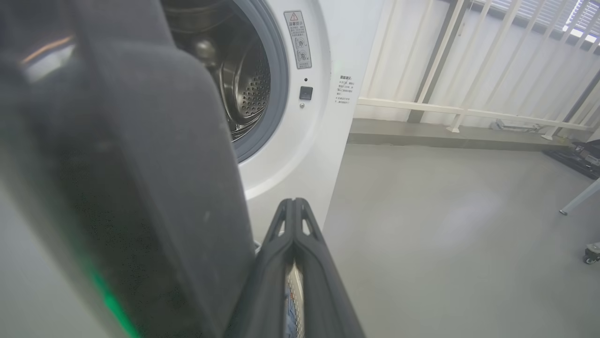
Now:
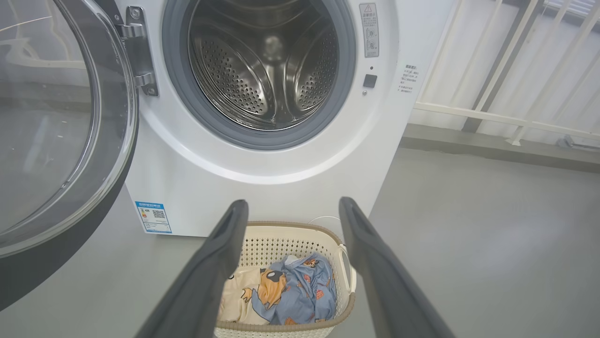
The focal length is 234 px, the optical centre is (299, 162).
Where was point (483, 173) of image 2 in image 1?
[429, 162]
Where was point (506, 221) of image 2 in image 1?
[452, 207]
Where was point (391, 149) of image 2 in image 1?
[335, 159]
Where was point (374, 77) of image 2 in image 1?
[309, 89]
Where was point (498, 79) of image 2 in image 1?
[435, 71]
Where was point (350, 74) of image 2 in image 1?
[284, 87]
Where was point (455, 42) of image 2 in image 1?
[395, 38]
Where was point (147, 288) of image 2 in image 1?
out of view
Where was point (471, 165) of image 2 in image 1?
[417, 155]
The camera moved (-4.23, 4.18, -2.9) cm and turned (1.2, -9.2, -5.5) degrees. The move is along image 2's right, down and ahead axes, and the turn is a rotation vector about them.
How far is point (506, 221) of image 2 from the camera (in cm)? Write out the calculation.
Match in image 1: (452, 207)
Lens distortion: too large to triangulate
Depth by eye: about 83.0 cm
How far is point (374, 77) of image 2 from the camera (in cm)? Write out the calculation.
Match in image 1: (309, 89)
Lens distortion: small
Without the rotation = (309, 89) rotated by (-1.2, 9.2, 5.5) degrees = (354, 96)
Parallax in x = 354 - 374 = -20 px
Pixels from centre = 354 - 299 = 55 px
Depth = (focal length * move right - pixels from centre * move ahead) / parallax = (234 * (-4.23) - 55 * (-2.9)) / (-20) = (-989.82 - (-159.5)) / (-20) = -830.32 / (-20) = 41.5 cm
